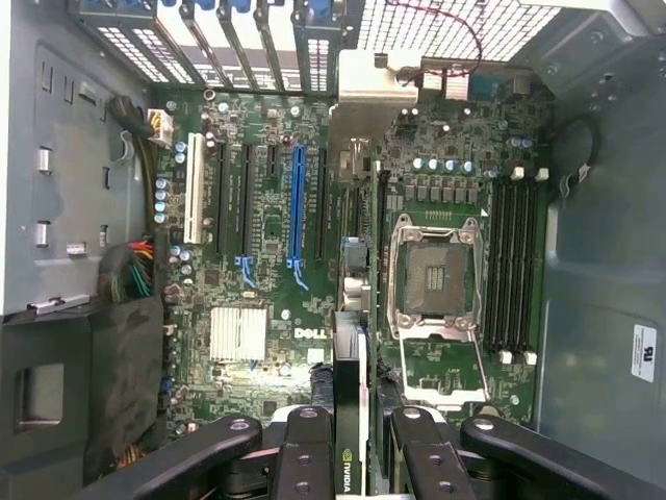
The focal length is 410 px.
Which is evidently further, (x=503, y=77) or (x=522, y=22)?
(x=503, y=77)

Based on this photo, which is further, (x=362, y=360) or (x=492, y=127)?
(x=492, y=127)

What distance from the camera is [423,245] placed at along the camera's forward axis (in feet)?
1.099

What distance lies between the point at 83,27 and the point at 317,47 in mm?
135

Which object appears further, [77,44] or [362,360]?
[77,44]

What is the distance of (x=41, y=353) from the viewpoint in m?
0.199

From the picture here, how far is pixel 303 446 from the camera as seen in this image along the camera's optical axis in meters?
0.088

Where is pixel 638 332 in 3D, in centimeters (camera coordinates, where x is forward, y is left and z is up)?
(23.3, -17.7, -4.5)

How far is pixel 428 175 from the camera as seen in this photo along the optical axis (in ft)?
1.096

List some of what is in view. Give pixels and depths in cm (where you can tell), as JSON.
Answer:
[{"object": "open CPU socket", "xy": [431, 281], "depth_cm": 33.6}, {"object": "gpu", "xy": [350, 354]}]

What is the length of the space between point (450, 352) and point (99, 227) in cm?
28.0

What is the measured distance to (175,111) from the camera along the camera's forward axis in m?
0.328

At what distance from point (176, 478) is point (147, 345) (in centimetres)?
22.8

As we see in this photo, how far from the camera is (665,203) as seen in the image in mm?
215

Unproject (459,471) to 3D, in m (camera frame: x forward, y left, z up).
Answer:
(0.078, -0.024, -0.041)

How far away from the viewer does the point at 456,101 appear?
0.333 m

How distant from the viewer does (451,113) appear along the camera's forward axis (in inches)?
13.12

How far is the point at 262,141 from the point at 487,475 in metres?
0.292
